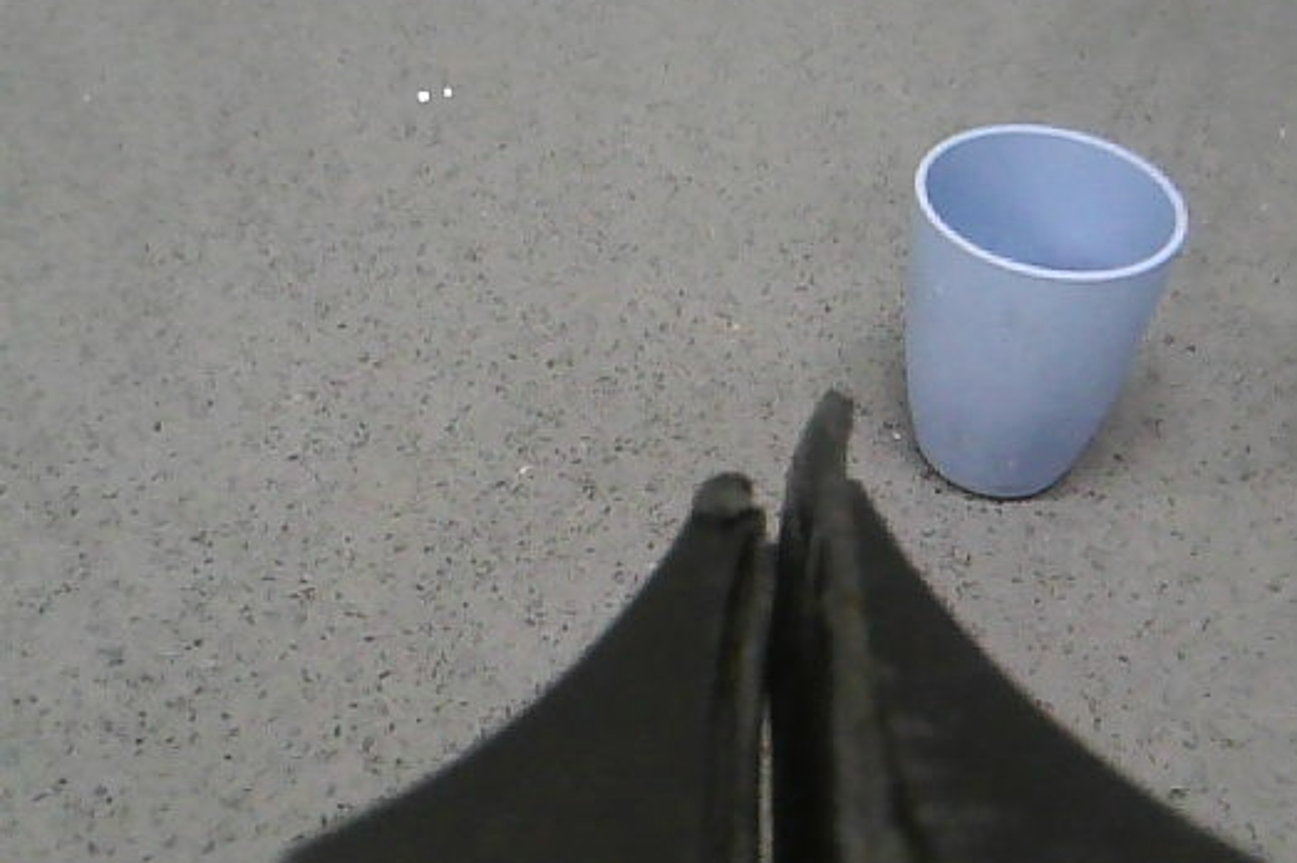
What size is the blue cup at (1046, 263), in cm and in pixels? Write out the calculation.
Real size: about 11.7 cm
Opposite edges: (1030, 494), (1056, 130)
Apparent size = sqrt((1056 - 1030)^2 + (494 - 130)^2) = 365 px
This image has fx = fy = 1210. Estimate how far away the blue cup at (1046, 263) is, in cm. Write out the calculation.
Distance from the camera = focal length * real size / apparent size = 1210 * 11.7 / 365 = 38.8 cm
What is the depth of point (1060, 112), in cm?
60.4
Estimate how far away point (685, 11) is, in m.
0.670
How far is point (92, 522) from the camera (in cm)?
37.2
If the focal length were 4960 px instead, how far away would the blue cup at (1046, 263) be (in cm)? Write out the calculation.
Distance from the camera = focal length * real size / apparent size = 4960 * 11.7 / 365 = 159.0 cm
